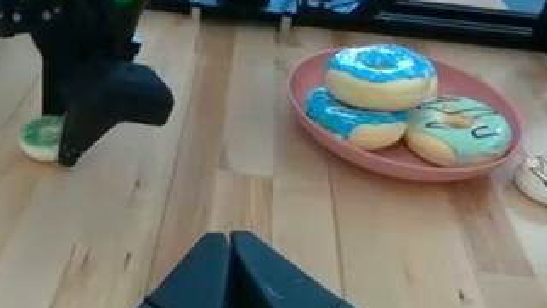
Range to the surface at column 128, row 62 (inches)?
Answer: 15.0in
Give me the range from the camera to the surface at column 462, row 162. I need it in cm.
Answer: 46.3cm
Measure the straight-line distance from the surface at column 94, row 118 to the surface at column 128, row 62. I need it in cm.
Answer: 6.0cm
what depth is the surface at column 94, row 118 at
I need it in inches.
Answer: 13.4in
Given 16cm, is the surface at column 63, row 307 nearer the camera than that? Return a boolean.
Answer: False
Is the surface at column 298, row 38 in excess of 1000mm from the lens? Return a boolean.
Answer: False
